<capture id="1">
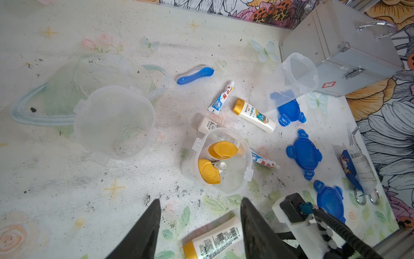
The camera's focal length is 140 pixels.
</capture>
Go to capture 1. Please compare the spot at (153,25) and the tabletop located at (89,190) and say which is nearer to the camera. tabletop located at (89,190)
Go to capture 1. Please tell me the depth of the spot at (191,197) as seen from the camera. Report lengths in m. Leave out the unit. 0.286
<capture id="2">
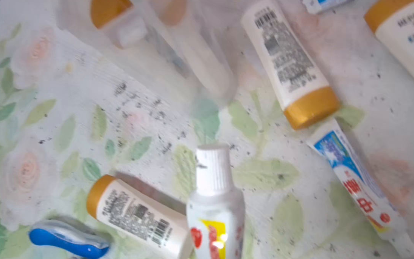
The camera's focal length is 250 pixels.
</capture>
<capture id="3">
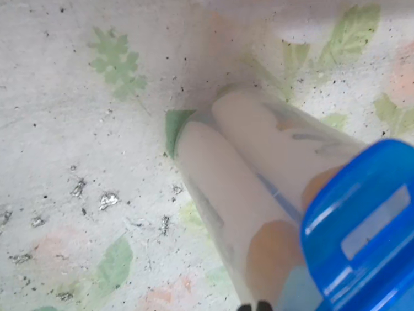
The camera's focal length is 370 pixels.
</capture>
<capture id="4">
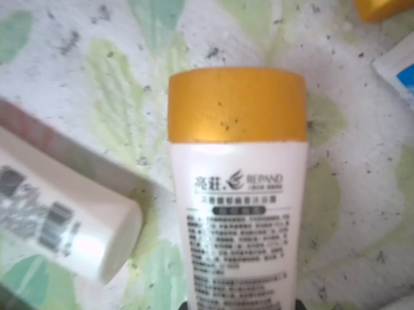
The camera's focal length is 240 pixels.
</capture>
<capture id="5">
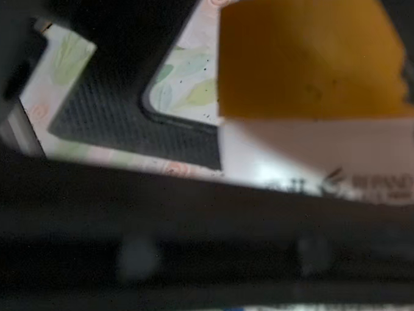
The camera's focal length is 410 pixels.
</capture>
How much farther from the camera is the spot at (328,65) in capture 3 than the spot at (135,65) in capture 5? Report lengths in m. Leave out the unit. 0.106
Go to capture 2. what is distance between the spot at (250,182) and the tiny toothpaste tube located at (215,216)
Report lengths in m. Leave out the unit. 0.143
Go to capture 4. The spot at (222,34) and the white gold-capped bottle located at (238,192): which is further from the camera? spot at (222,34)
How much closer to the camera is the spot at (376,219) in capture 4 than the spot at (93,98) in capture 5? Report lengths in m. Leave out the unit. 0.029
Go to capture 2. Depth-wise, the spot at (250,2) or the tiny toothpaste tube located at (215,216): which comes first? tiny toothpaste tube located at (215,216)
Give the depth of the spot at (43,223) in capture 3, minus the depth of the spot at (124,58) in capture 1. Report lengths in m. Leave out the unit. -0.120
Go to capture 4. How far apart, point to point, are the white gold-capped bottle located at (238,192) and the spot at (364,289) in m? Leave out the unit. 0.080
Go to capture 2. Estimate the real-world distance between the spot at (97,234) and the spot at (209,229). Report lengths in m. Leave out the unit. 0.227
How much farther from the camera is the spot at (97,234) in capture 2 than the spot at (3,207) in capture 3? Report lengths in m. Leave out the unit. 0.072
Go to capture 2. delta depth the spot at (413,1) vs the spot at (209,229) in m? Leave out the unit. 0.106
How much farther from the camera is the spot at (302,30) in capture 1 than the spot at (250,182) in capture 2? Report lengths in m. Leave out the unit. 0.203
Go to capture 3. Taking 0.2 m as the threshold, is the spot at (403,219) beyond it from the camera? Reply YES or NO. NO
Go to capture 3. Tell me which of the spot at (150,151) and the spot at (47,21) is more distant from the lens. spot at (150,151)
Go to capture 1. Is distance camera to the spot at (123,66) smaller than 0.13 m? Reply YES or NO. NO
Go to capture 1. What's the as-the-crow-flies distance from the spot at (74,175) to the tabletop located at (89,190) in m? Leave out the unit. 0.034
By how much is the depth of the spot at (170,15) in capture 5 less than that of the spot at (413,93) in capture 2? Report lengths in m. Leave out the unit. 0.078
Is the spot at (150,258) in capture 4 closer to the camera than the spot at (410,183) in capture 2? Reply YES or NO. YES
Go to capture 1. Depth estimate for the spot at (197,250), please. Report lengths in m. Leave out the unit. 0.248
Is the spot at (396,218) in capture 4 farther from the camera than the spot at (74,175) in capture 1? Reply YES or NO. NO
